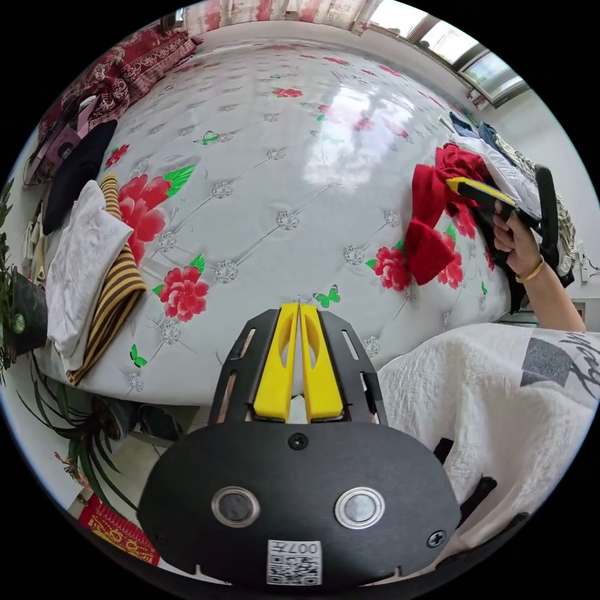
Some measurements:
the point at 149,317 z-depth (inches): 7
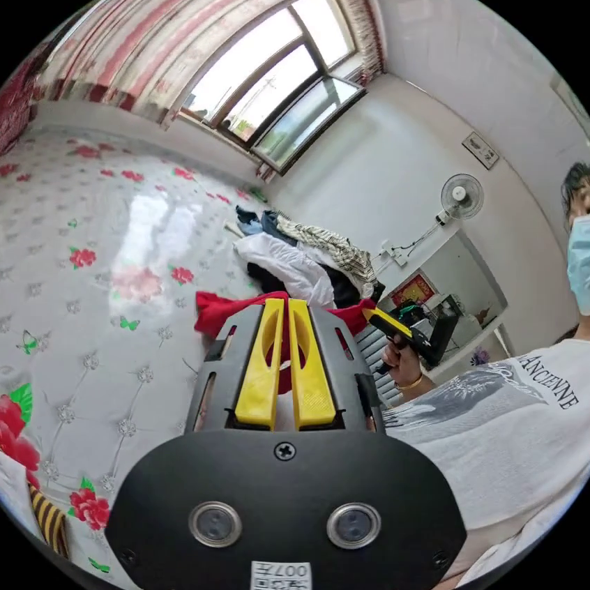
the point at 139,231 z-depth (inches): 19
